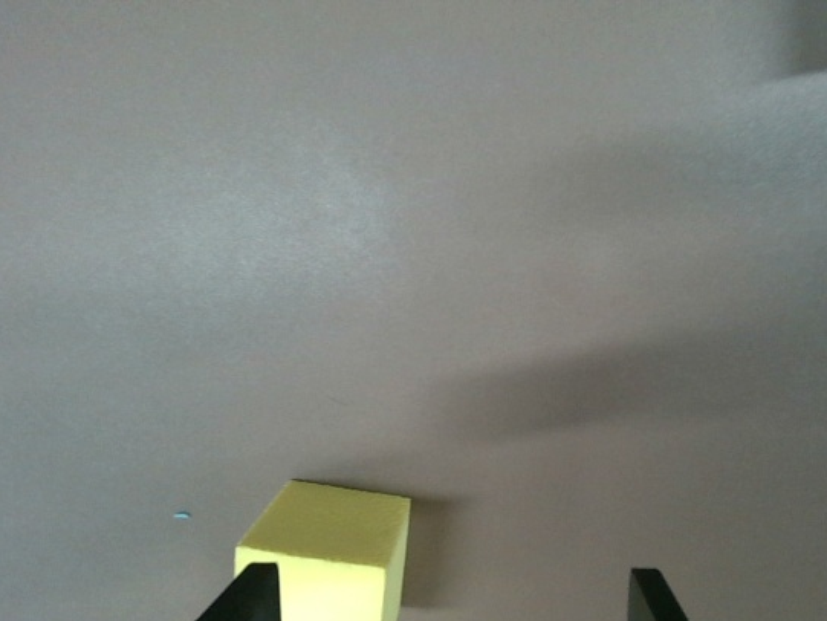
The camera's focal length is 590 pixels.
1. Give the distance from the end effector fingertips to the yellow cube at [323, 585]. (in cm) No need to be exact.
9
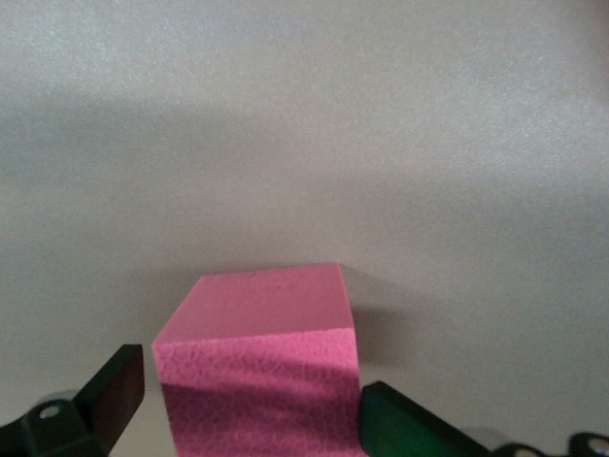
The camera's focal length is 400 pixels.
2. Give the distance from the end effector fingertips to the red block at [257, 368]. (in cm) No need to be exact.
5
